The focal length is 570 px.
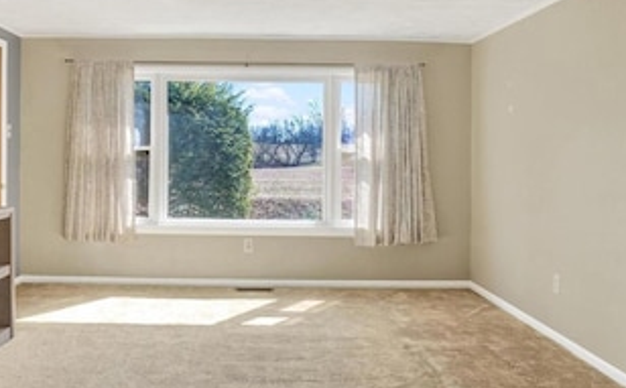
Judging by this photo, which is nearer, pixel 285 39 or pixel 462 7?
pixel 462 7

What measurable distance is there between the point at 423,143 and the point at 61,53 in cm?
344

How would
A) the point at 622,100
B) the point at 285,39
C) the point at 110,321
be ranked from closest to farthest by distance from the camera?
the point at 622,100
the point at 110,321
the point at 285,39

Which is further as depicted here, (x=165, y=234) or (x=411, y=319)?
(x=165, y=234)

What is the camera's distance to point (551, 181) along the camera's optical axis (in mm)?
4064

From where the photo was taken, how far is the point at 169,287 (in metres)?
5.16

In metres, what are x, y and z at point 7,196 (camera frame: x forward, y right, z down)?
(4.80, -2.72, 0.02)

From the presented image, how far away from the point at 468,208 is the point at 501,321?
1366 millimetres

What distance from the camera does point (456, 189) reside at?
550 centimetres

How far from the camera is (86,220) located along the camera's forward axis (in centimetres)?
505

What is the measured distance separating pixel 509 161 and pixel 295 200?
193cm

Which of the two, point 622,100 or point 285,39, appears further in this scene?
point 285,39

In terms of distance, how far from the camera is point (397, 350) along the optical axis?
3681 millimetres

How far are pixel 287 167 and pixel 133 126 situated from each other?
4.91 feet

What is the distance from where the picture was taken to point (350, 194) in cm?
547

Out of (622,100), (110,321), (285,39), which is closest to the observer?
(622,100)

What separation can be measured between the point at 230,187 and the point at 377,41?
6.33 feet

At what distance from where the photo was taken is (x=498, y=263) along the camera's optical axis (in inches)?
195

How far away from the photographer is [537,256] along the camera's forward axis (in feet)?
14.1

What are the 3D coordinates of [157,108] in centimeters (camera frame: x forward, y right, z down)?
(524, -148, -81)

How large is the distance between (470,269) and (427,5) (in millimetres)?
2588

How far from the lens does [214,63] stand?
17.0ft

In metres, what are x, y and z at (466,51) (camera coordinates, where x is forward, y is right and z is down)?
(5.44, 1.40, -1.34)
